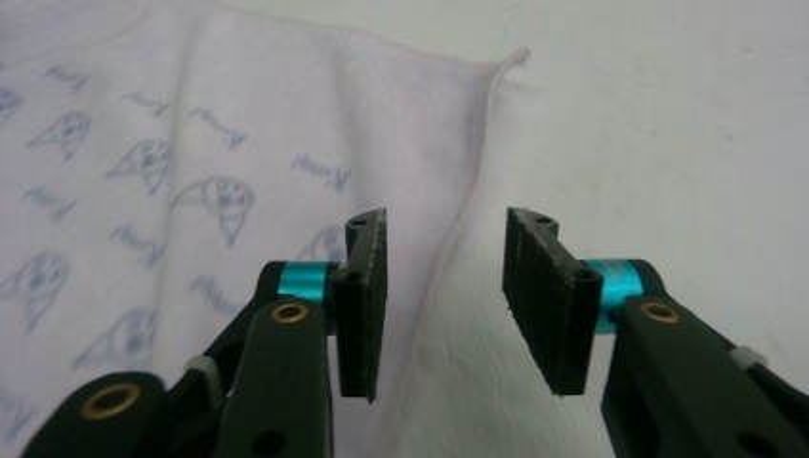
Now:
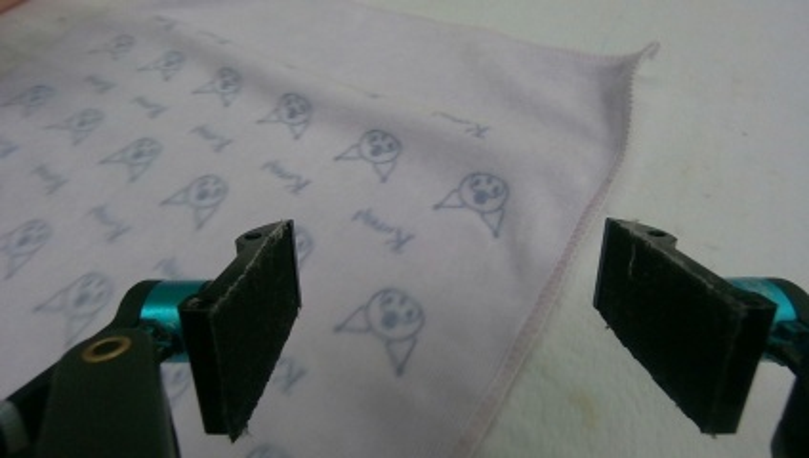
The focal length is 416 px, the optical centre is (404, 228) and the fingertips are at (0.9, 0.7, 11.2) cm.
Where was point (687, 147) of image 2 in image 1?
[594, 155]
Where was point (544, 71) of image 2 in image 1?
[417, 80]
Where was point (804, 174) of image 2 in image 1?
[715, 175]
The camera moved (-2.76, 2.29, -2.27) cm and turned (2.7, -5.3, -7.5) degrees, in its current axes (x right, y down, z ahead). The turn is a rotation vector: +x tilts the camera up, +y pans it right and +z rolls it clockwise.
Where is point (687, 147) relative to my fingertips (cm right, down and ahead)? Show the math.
In image 1: (594, 155)
Lens distortion: small
Without the rotation = (594, 155) rotated by (-2.7, 5.3, 7.5) degrees = (648, 201)
Disparity in y = 201 - 147 = 54 px
Pixels from centre = 201 - 228 = -27 px
Depth = (focal length · move down - pixels from centre · move ahead) / disparity = (416 · 2.29 - (-27) · (-2.27)) / 54 = (952.64 - 61.29) / 54 = 891.35 / 54 = 16.5 cm
Right of the camera ≈ 11.4 cm
Down from the camera ≈ -3.2 cm
Offset = (right, down, depth) - fingertips = (11.4, -3.2, 16.5) - (0.9, 0.7, 11.2) = (10.5, -3.9, 5.3) cm
Between the fingers? no
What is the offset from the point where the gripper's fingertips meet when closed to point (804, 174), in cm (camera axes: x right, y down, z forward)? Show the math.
In image 1: (715, 175)
Lens distortion: small
Without the rotation = (715, 175) rotated by (-2.7, 5.3, 7.5) degrees = (782, 238)
Disparity in y = 238 - 174 = 64 px
Pixels from centre = 238 - 228 = 10 px
Depth = (focal length · move down - pixels from centre · move ahead) / disparity = (416 · 2.29 - 10 · (-2.27)) / 64 = (952.64 - (-22.7)) / 64 = 975.34 / 64 = 15.2 cm
Right of the camera = (x - centre x) · depth / focal length = (804 - 404) · 15.2 / 416 = 14.6 cm
Down from the camera = (y - centre y) · depth / focal length = (174 - 228) · 15.2 / 416 = -2.0 cm
Offset = (right, down, depth) - fingertips = (14.6, -2.0, 15.2) - (0.9, 0.7, 11.2) = (13.7, -2.7, 4.0) cm
Between the fingers? no
